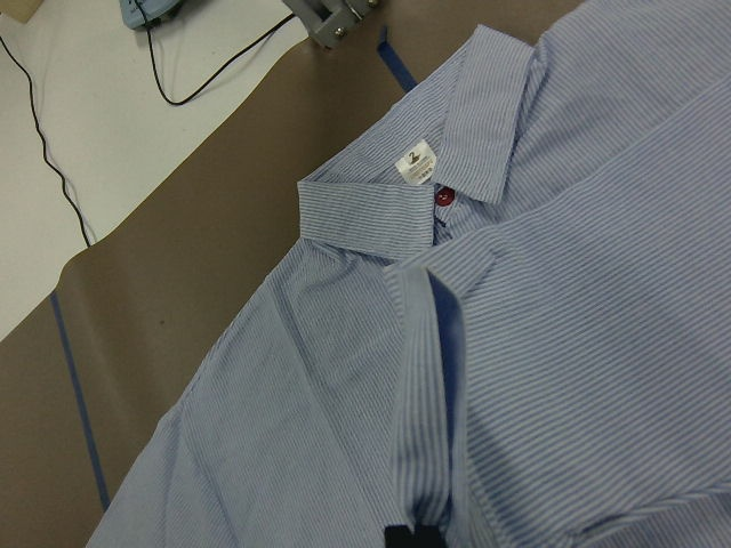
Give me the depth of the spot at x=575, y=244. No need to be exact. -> 282 mm.
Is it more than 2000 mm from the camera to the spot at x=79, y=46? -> No.
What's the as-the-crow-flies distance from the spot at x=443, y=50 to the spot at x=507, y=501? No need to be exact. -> 280 mm.
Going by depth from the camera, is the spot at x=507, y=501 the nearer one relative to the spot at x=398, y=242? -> Yes.
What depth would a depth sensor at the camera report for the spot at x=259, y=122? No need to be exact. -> 429 mm.
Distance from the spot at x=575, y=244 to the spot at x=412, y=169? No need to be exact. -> 120 mm.
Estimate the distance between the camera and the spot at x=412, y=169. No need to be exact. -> 352 mm.
